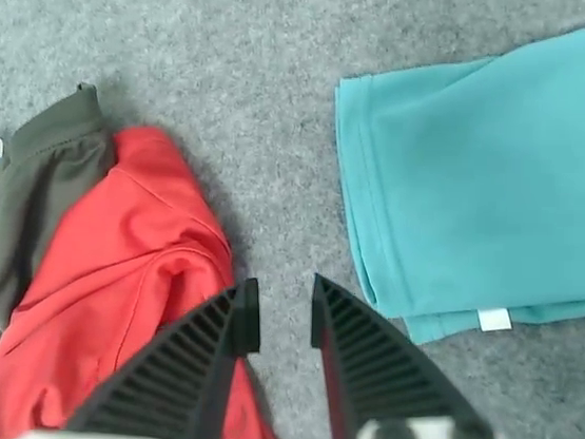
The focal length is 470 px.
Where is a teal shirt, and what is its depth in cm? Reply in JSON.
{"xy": [482, 167], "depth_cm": 26.0}
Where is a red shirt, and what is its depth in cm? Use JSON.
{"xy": [137, 252], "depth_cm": 25.9}
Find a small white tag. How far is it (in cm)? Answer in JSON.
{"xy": [493, 320], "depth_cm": 23.7}
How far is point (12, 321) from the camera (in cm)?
26.2
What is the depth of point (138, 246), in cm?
25.9
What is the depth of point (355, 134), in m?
0.266
